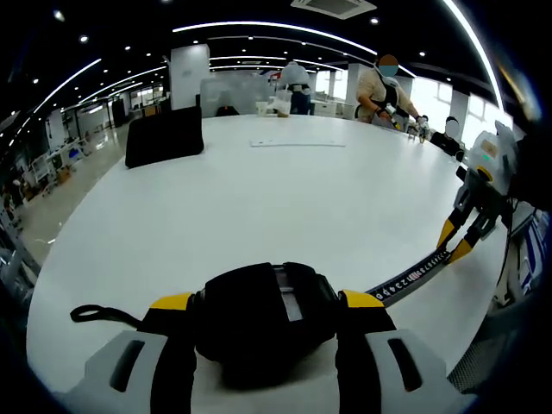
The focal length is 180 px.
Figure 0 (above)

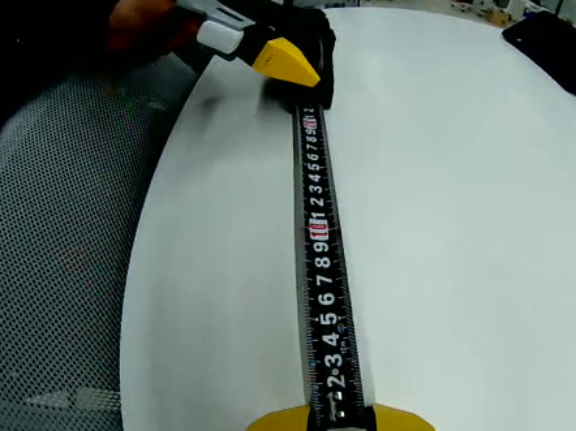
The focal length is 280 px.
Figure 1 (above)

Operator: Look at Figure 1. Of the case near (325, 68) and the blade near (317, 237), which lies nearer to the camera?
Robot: The blade.
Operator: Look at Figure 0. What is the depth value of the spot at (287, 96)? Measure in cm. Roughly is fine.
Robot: About 82 cm.
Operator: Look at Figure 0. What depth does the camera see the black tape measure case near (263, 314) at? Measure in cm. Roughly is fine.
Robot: About 7 cm.
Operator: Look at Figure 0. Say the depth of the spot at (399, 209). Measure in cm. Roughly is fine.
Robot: About 28 cm.
